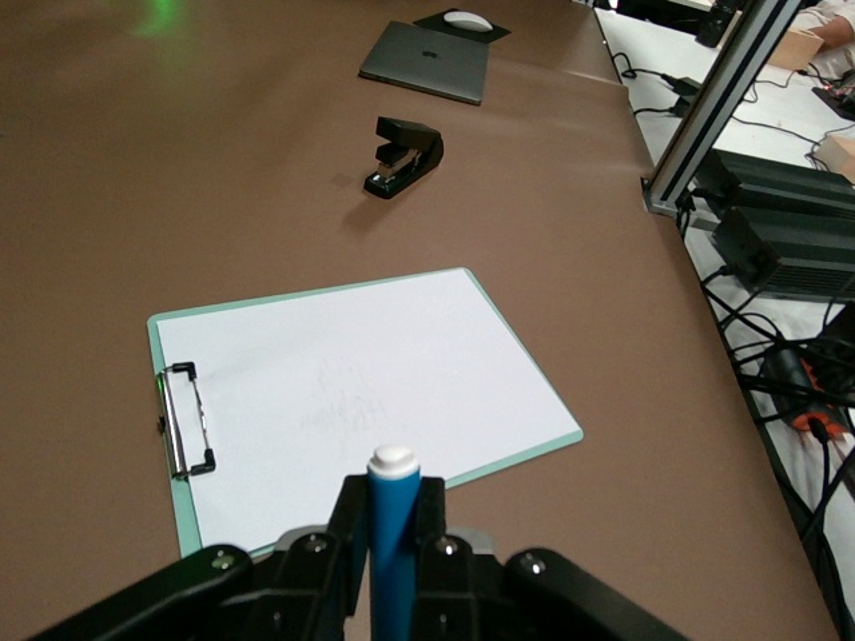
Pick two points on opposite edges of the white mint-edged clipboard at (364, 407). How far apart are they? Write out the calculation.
True span ≈ 30.0 cm
Opposite edges: (181, 436), (546, 380)
Span in the image = √((546 - 181)² + (436 - 380)²) = 369 px
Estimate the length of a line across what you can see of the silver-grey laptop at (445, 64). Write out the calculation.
True span ≈ 20.9 cm
Opposite edges: (375, 47), (485, 75)
Span in the image = √((485 - 375)² + (75 - 47)²) = 114 px
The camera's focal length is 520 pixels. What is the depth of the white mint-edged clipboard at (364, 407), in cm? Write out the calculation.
Distance = focal length × true span / span in the image = 520 × 30.0 / 369 = 42.3 cm
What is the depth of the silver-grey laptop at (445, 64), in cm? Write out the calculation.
Distance = focal length × true span / span in the image = 520 × 20.9 / 114 = 95.3 cm
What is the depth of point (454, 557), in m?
0.113
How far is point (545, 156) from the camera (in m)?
0.793
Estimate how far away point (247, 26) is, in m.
0.919
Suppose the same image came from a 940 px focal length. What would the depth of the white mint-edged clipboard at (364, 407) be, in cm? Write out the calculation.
Distance = focal length × true span / span in the image = 940 × 30.0 / 369 = 76.4 cm
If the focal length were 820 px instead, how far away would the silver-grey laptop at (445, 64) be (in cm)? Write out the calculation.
Distance = focal length × true span / span in the image = 820 × 20.9 / 114 = 150.3 cm
